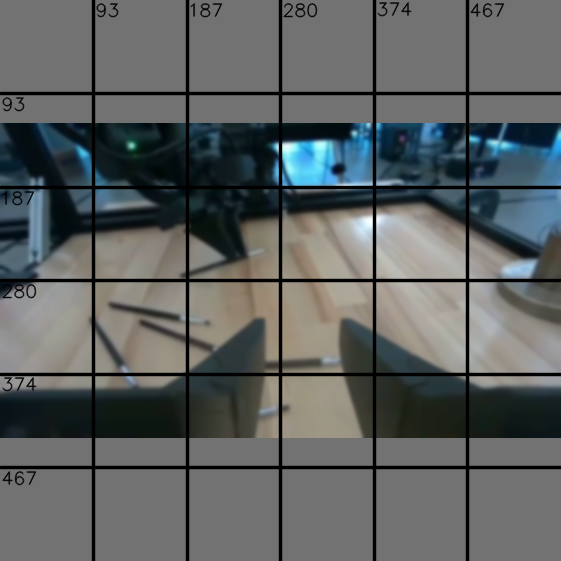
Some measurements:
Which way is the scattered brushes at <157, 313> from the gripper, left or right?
Looks like left.
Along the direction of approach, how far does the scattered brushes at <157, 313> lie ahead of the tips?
Something like 20.0 centimetres.
